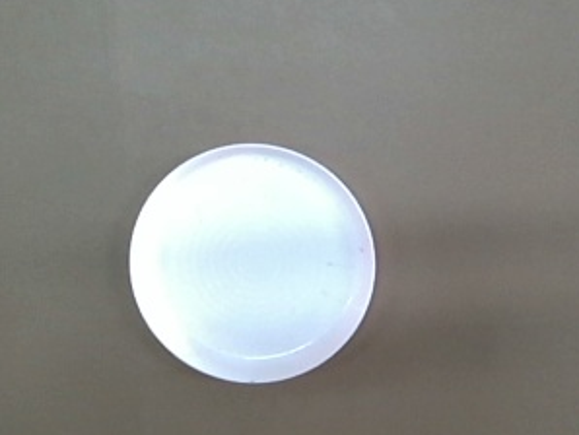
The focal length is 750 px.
- What's the depth of point [146, 2] in this frame?
- Roughly 56.3cm.
- For this image, determine the depth of point [350, 387].
- Roughly 60.0cm.
- Measure the straight-line distance from point [480, 43] to point [121, 426].
- Roughly 41.2cm.
